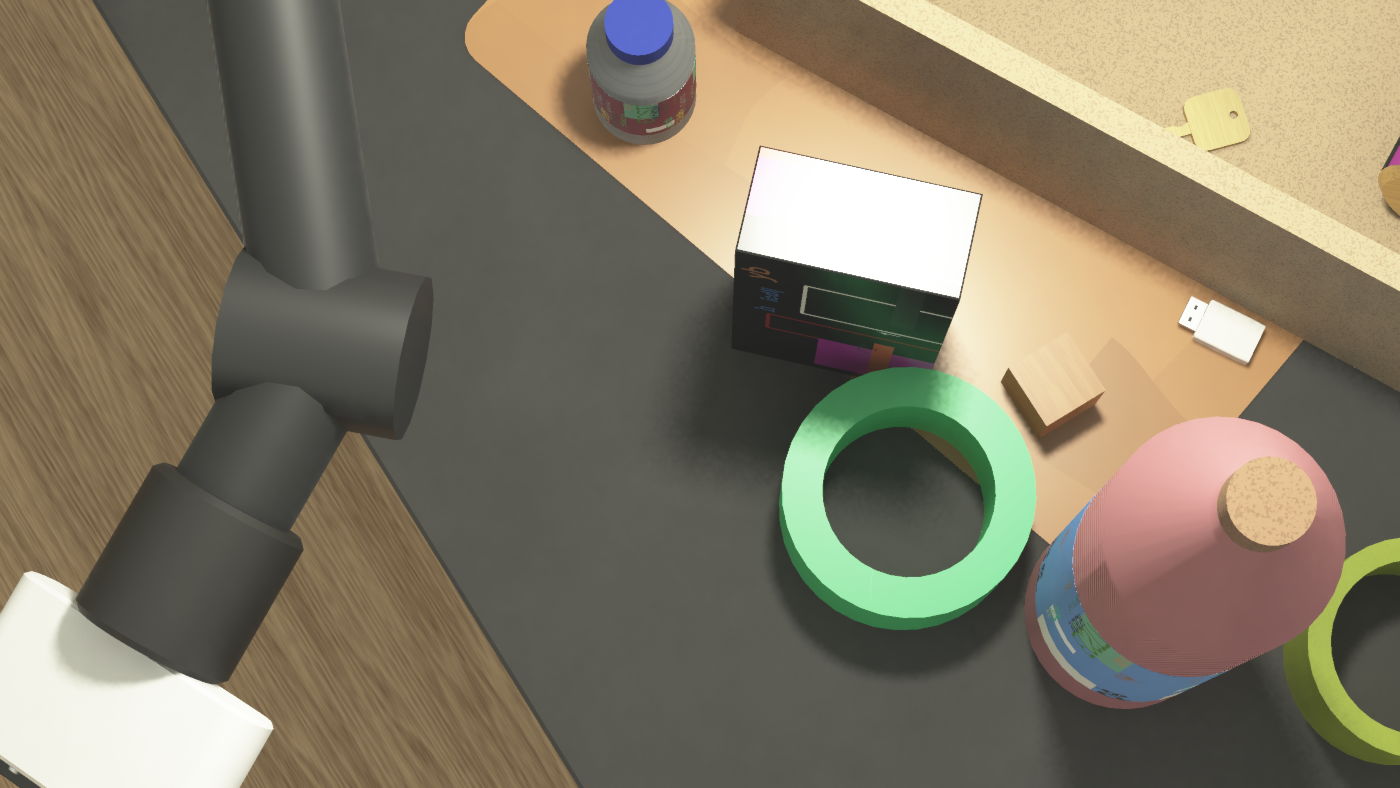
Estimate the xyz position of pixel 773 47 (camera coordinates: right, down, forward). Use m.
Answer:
(0.035, -0.164, 1.187)

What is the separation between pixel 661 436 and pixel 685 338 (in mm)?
47

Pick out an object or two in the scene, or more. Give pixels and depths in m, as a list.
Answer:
- plug (1222, 329): 1.157 m

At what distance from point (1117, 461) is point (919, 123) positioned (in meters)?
0.182

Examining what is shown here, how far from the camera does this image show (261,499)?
3.083ft

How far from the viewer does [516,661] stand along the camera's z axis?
1.136m

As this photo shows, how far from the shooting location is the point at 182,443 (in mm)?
1943

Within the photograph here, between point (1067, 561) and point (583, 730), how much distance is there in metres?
0.251

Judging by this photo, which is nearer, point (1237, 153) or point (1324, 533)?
point (1324, 533)

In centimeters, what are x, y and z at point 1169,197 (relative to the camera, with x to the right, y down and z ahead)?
(20.3, -8.5, 108.8)

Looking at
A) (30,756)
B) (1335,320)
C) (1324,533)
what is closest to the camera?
(1324,533)

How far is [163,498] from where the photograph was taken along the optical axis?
36.74 inches

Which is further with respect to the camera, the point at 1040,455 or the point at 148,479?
the point at 1040,455

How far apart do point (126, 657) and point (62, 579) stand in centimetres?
101.8

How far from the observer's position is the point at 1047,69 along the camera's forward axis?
1.065 m

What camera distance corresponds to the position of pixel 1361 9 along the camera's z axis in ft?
3.914

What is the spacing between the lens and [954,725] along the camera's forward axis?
3.705ft

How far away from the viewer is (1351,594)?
1.141m
